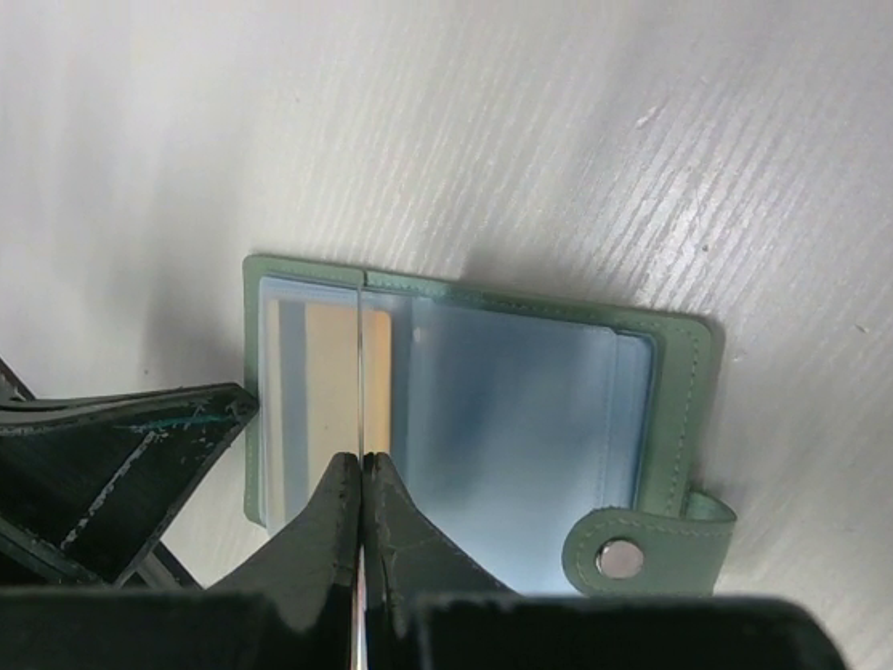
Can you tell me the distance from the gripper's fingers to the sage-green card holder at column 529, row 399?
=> about 62 millimeters
